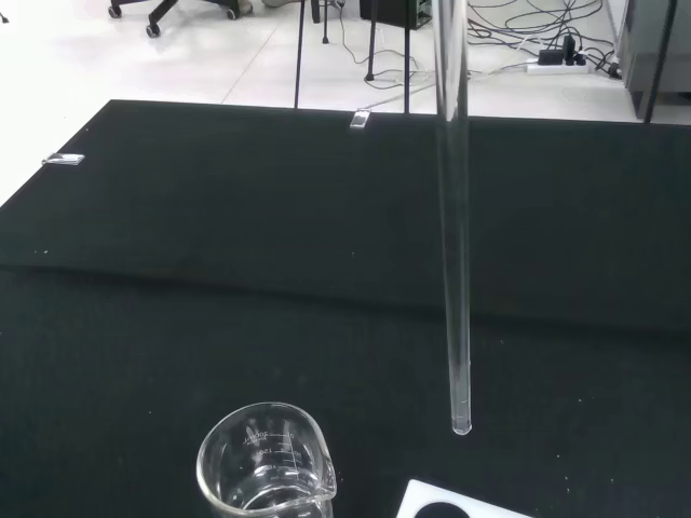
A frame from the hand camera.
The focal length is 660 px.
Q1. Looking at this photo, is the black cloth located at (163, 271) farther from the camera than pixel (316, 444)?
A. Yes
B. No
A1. A

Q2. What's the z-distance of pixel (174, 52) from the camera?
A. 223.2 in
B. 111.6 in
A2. B

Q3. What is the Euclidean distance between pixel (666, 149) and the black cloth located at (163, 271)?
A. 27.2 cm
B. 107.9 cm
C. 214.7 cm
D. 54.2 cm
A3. D

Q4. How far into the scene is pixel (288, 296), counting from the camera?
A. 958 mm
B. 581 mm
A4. B

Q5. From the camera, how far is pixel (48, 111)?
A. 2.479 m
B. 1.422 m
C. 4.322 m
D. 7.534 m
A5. A

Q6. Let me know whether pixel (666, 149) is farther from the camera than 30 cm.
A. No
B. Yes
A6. B

